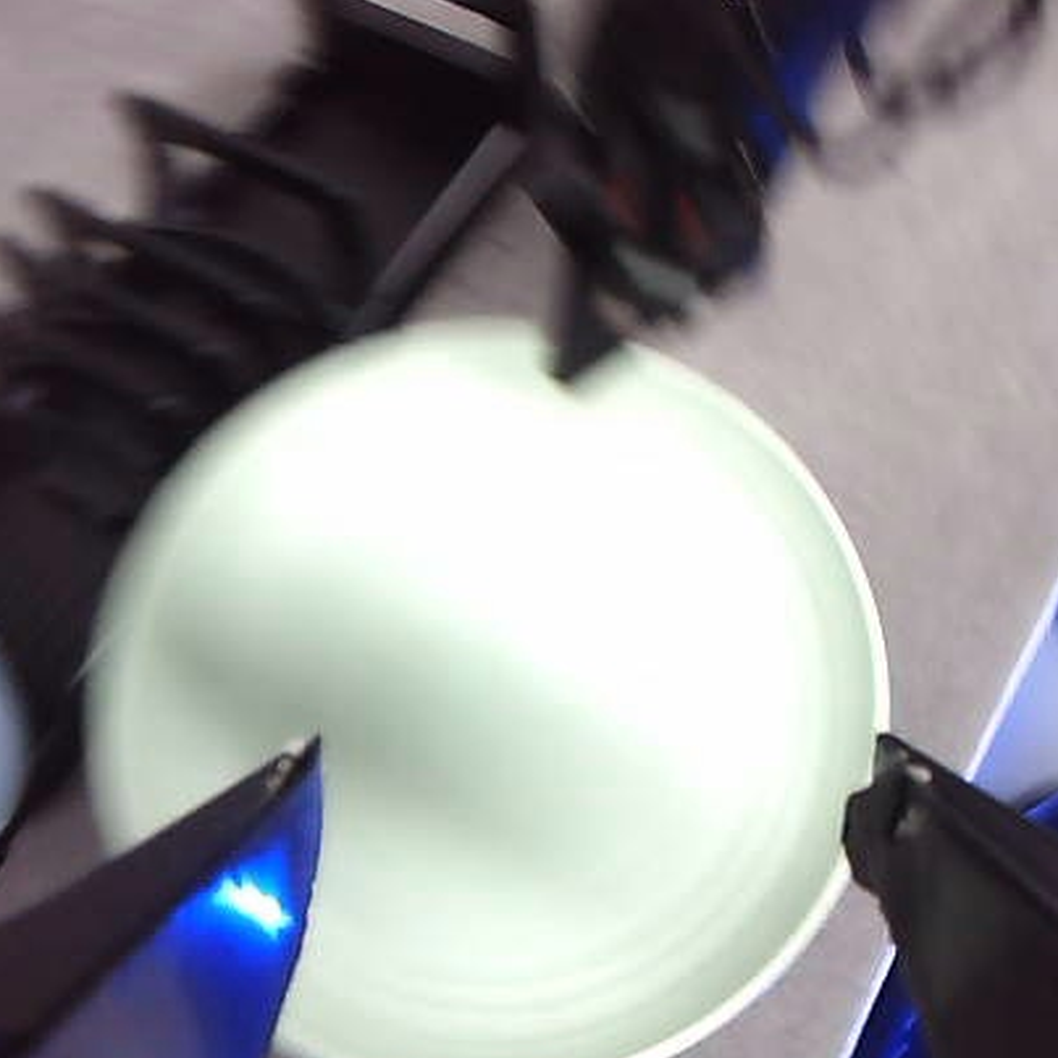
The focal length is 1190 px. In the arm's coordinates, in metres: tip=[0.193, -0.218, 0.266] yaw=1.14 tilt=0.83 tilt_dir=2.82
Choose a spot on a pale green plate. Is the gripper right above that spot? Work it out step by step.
Pale green plate: pixel (565, 620)
Spot straight below the gripper: (684, 974)
Offset right in the image ~ -0.029 m
Offset up in the image ~ 0.091 m
Image right, in the arm's axes = (cos(yaw), sin(yaw)) = (cos(1.14), sin(1.14)) = (0.418, 0.909)
Image up, in the arm's axes = (-sin(yaw), cos(yaw)) = (-0.909, 0.418)
Move = offset right * image right + offset up * image up = -0.029 * (0.418, 0.909) + 0.091 * (-0.909, 0.418) = (-0.095, 0.012) m
New position = tip + move = (0.193, -0.218) + (-0.095, 0.012) = (0.098, -0.206) m
Distance to move = sqrt((-0.095)**2 + 0.012**2) = 0.096 m
Lined up (within 0.02 m)? 0.096 >= 0.02, so no
